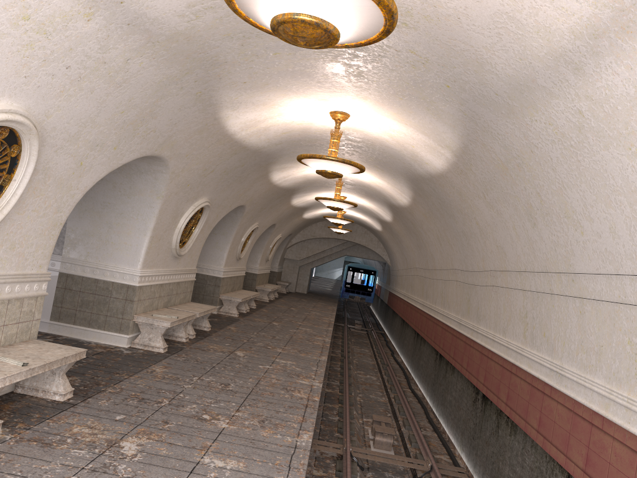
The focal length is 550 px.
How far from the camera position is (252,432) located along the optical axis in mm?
5701

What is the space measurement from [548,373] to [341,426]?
461 centimetres

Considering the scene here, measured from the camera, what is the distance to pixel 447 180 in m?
8.50

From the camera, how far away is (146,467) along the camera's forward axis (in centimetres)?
441

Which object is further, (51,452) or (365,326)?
(365,326)

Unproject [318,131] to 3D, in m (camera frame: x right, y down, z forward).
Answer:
(0.01, -1.79, 9.19)

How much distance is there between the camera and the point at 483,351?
29.1ft

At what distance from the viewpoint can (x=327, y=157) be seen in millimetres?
7480

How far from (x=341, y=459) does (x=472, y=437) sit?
2.26 metres

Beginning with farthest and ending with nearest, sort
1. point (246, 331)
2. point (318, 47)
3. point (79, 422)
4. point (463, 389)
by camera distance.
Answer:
point (246, 331) → point (463, 389) → point (79, 422) → point (318, 47)

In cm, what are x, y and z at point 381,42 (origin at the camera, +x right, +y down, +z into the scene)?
(60, -185, 520)

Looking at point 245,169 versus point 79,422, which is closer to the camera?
point 79,422

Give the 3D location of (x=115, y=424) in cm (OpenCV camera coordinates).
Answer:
(-193, 176, 524)

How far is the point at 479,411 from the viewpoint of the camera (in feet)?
29.0

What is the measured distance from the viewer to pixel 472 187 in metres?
7.66

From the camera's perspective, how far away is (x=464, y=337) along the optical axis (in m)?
10.2

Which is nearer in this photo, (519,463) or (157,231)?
(519,463)

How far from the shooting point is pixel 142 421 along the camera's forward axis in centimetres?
546

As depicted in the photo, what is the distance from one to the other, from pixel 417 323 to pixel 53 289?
10704mm

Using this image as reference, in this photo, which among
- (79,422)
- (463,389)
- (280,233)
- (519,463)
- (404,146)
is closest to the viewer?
(79,422)

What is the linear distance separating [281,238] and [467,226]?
14.8 m

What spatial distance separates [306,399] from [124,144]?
400cm

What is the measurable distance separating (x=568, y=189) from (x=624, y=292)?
102 cm
